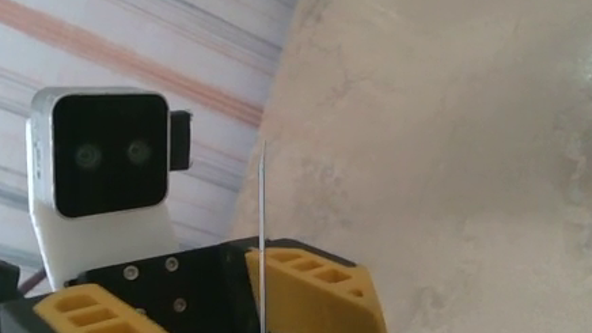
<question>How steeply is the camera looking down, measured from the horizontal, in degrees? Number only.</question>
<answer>27</answer>
